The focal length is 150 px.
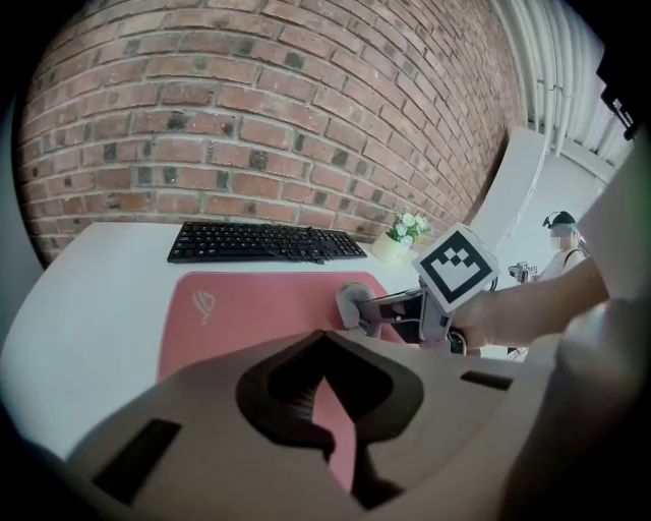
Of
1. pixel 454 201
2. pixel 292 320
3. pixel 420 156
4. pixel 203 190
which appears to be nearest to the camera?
pixel 292 320

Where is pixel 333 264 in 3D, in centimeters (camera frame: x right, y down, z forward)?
(2.3, 1.5, 36.2)

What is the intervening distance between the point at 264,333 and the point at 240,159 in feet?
1.10

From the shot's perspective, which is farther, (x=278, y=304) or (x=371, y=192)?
(x=371, y=192)

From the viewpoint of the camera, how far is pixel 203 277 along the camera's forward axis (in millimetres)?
203

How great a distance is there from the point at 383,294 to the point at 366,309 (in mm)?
129

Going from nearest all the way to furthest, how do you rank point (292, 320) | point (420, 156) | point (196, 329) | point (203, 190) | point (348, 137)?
1. point (196, 329)
2. point (292, 320)
3. point (203, 190)
4. point (348, 137)
5. point (420, 156)

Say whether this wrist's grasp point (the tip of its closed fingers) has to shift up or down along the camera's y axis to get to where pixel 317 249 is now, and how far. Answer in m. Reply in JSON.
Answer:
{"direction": "up", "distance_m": 0.071}

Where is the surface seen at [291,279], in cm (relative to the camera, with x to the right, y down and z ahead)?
(-5.8, 3.9, 27.3)

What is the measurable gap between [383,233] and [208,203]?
1.631 feet

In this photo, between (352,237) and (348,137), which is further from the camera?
(352,237)

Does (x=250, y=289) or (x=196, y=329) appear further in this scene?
(x=250, y=289)

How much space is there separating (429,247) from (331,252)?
0.24m

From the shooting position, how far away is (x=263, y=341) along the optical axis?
0.17m

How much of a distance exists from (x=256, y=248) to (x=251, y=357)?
9.50 inches

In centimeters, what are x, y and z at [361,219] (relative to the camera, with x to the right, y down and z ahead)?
(13.3, -13.3, 51.3)

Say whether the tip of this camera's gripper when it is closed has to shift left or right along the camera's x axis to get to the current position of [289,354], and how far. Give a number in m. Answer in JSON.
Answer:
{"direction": "left", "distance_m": 0.026}

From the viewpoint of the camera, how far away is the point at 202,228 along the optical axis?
263mm

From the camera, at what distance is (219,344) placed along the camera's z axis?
5.55 inches

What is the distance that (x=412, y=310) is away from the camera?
0.16 m

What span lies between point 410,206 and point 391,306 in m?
0.55

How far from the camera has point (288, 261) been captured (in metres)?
0.31

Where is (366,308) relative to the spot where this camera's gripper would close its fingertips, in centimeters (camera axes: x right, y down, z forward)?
(5.8, 2.4, 11.0)

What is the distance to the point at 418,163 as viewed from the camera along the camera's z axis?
44.9 cm

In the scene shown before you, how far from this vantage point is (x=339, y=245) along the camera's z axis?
39.8 cm

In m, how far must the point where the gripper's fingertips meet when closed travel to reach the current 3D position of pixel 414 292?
0.10

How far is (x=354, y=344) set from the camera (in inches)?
3.27
